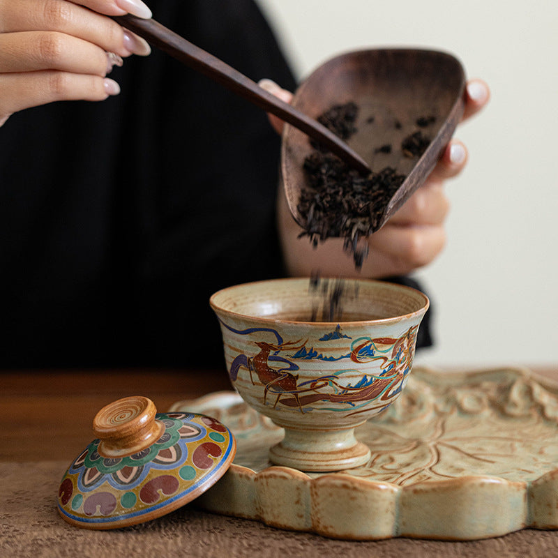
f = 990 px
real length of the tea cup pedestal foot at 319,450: 2 in
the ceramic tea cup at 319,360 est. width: 3 in
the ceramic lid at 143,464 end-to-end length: 3 in
